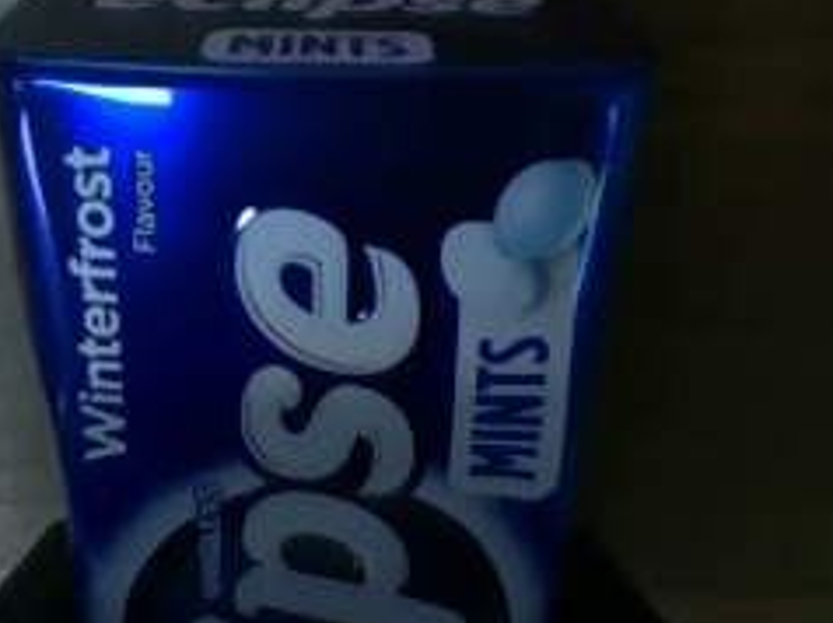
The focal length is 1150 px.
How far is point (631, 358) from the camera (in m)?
0.097
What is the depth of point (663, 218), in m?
0.093
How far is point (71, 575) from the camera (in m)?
0.076
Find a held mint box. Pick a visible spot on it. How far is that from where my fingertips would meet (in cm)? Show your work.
Where the fingertips would meet: at (350, 528), depth: about 9.9 cm
Held mint box: at (323, 407), depth: about 6.9 cm
Ahead = object depth - fingertip depth = 6.9 - 9.9 = -3.0 cm
Right of the fingertips: about -0.2 cm
Down from the fingertips: about -1.7 cm
Total distance = sqrt(ahead^2 + right^2 + down^2) = sqrt((-3.0)^2 + (-0.2)^2 + (-1.7)^2) = 3.5 cm
